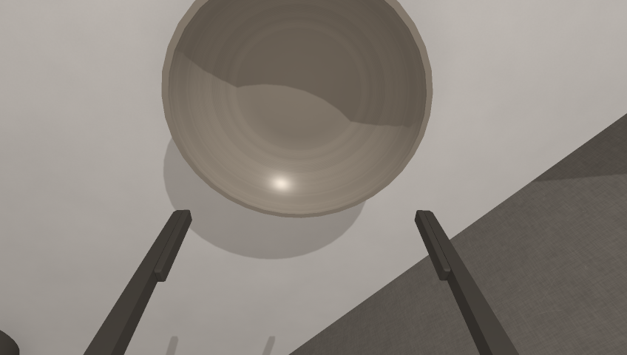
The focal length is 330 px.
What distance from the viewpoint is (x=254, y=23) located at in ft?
0.540

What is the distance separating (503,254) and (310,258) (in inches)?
18.46

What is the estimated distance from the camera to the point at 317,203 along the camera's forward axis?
204 mm

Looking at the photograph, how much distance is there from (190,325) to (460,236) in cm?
55.6

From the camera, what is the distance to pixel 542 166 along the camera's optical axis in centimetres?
23.1

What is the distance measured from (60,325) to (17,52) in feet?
0.830

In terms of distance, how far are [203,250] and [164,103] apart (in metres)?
0.139

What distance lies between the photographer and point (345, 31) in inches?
6.68

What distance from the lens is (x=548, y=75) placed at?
0.641 ft

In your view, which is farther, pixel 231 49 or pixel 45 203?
pixel 45 203

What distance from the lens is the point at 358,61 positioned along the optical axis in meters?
0.181

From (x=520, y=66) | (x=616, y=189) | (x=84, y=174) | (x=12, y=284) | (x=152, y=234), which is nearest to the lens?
(x=520, y=66)

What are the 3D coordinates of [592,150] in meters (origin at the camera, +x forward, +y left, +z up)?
(0.564, -0.473, 0.046)

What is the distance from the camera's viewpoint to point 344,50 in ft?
0.588

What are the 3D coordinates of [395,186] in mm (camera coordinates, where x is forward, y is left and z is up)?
(235, -58, -6)

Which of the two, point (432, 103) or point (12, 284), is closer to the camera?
point (432, 103)

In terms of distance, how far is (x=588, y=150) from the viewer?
570 millimetres
